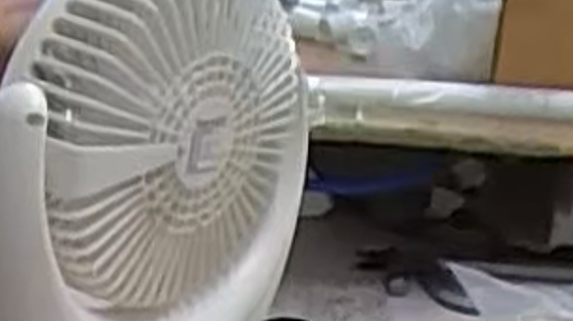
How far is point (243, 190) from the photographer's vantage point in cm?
63.1

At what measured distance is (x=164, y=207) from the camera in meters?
0.584

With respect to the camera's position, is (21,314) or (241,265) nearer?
(21,314)

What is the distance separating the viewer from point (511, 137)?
72.8 centimetres

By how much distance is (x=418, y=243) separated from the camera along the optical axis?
0.858 metres

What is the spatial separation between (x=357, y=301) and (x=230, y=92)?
9.05 inches

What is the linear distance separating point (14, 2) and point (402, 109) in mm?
364

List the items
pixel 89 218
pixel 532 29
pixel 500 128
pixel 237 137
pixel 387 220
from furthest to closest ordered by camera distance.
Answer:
pixel 387 220 > pixel 532 29 > pixel 500 128 > pixel 237 137 > pixel 89 218

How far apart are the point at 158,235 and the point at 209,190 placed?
0.033m

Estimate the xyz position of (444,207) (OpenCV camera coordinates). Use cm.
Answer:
(11.8, 3.5, 93.2)

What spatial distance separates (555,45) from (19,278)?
42.9cm

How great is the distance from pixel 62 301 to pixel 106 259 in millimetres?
29

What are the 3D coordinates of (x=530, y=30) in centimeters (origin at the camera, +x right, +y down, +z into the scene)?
(15.7, -8.4, 80.1)

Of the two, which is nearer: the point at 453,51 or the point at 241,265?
the point at 241,265

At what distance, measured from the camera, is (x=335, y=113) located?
0.710m

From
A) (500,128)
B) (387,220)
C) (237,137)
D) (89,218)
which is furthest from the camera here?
(387,220)

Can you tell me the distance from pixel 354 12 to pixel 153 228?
0.396 m

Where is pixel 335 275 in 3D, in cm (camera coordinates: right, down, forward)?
(3.1, 7.2, 79.7)

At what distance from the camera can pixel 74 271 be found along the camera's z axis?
56.0 cm

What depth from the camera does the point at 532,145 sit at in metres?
0.739

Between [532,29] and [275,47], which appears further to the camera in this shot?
[532,29]

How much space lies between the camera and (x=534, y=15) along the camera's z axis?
783 millimetres

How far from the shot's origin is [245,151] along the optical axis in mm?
624
